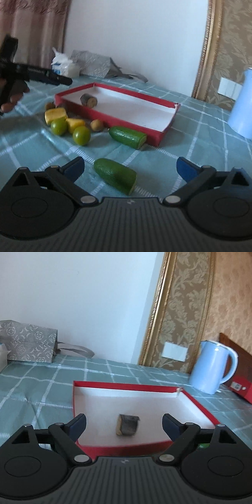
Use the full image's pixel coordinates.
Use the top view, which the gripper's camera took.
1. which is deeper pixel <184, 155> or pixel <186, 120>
pixel <186, 120>
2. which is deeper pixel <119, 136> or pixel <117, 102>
pixel <117, 102>
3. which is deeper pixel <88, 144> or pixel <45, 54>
pixel <45, 54>
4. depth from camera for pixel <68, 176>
10.0 centimeters
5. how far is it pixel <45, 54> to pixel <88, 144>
124.6 centimeters
